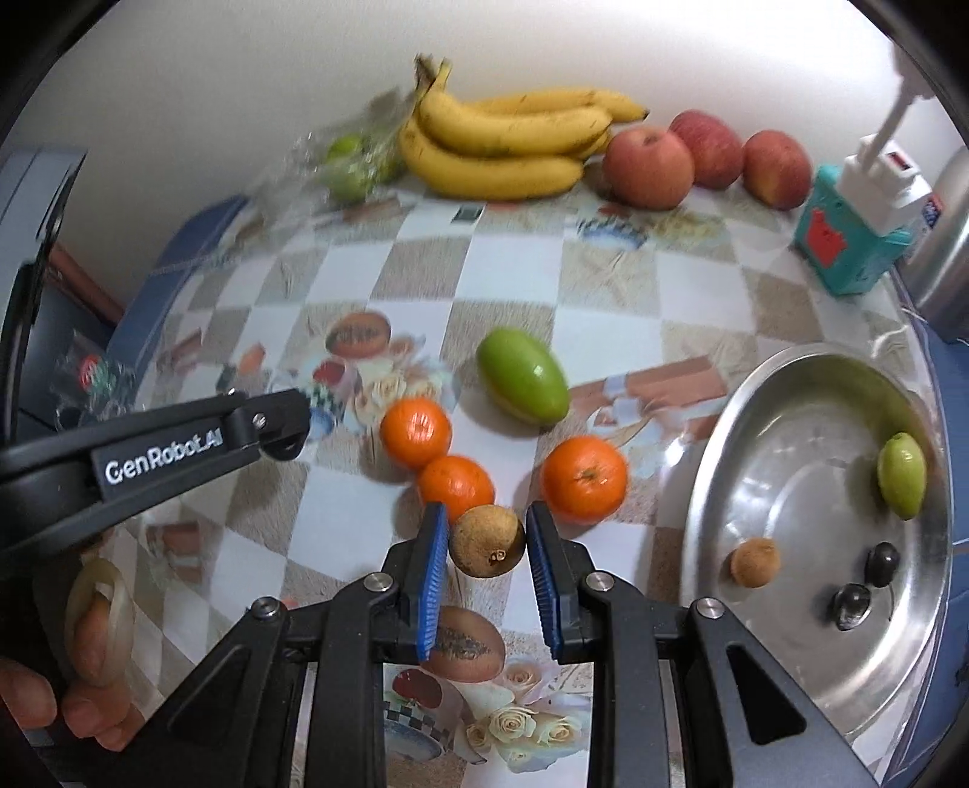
From one end to the other, the loose green fruit seen at (522, 374) is roughly 6 centimeters.
Of the steel bowl seen at (757, 394) and the small brown fruit seen at (486, 541), the shallower in depth is the small brown fruit.
The width across the loose green fruit seen at (522, 374) works out to 4 centimeters.
